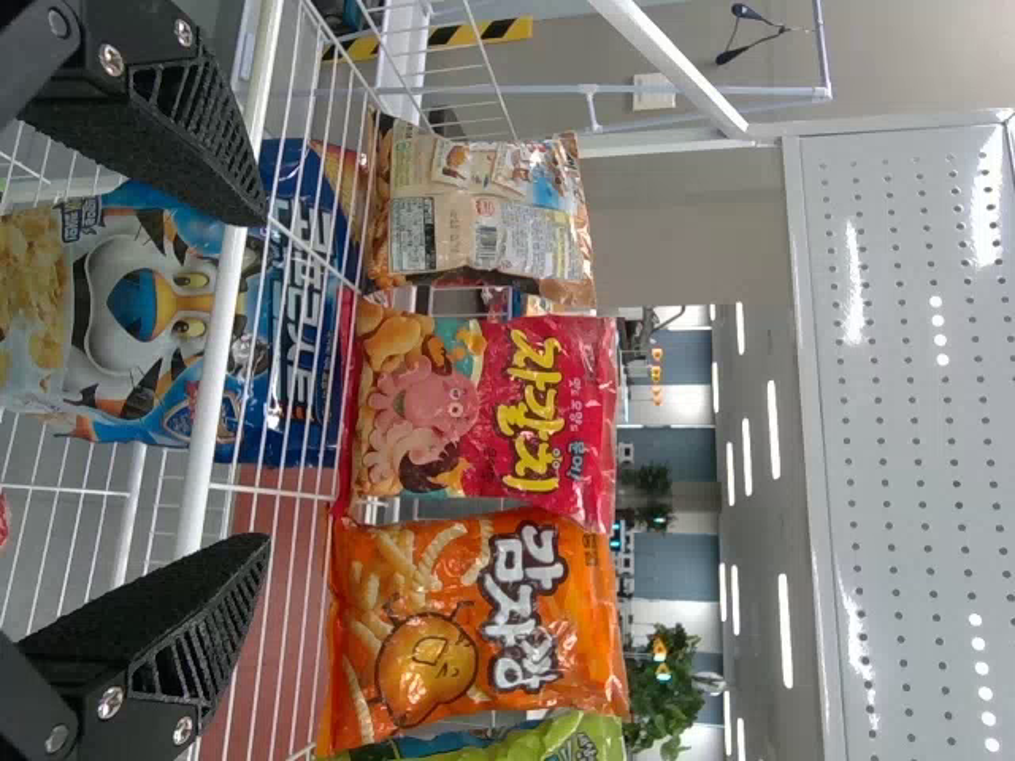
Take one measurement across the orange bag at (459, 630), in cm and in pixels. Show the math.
True span ~ 21.0 cm
Opposite edges: (332, 637), (617, 622)
Apparent span = sqrt((617 - 332)**2 + (637 - 622)**2) = 285 px
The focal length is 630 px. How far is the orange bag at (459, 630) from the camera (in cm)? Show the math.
Distance = focal length * true span / apparent span = 630 * 21.0 / 285 = 46.4 cm
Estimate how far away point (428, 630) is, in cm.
43.4
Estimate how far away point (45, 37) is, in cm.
9.3
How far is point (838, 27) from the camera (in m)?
1.710
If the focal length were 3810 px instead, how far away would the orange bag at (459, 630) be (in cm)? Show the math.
Distance = focal length * true span / apparent span = 3810 * 21.0 / 285 = 280.7 cm
